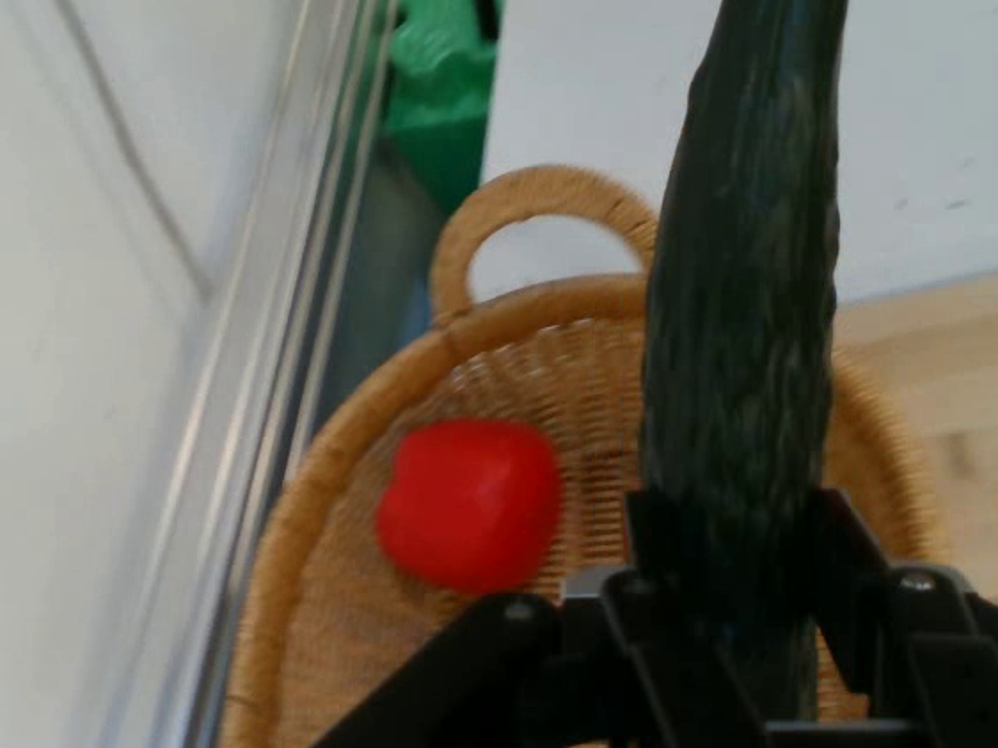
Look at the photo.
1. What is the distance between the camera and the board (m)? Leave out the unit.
0.437
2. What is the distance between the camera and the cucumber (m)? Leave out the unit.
0.161
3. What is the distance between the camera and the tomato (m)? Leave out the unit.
0.415
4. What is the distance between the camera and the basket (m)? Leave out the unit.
0.466
